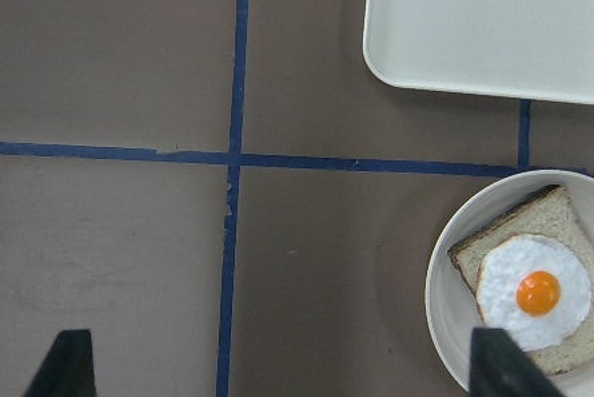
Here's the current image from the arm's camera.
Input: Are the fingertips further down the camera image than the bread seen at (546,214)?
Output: Yes.
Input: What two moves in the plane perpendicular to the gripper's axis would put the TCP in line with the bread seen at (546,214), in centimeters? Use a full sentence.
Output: The in-plane displacement from the gripper axis to the bread seen at (546,214) amounts to 23.9 cm to the right and 5.3 cm down.
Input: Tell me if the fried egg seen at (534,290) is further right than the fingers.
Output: yes
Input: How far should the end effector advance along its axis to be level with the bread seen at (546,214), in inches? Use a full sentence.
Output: The axial distance from the jaws to the bread seen at (546,214) is 13.0 in.
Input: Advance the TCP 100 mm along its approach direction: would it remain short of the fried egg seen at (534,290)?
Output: yes
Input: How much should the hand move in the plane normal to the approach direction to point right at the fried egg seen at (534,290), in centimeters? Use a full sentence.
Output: To line the gripper up with the fried egg seen at (534,290) in its own frame, it should move 22.3 cm to the right and 10.8 cm down.
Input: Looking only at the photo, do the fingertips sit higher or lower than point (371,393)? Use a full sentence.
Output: The fingertips are higher in the photo.
